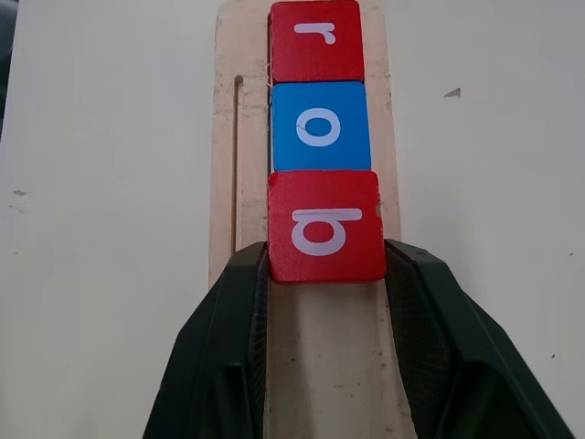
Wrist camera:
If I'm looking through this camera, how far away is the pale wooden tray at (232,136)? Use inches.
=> 4.7 inches.
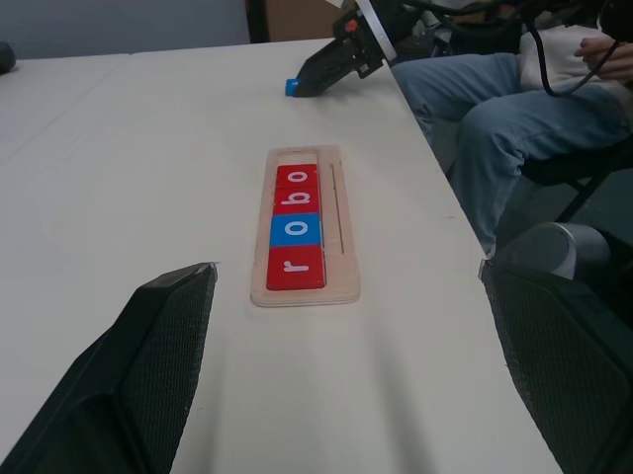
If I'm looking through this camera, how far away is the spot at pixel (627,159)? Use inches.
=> 35.3 inches.
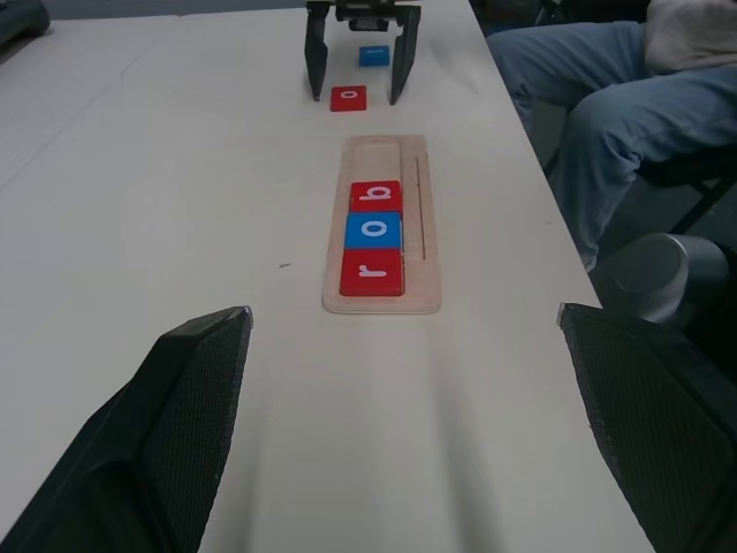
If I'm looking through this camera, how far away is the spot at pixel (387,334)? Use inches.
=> 8.1 inches.
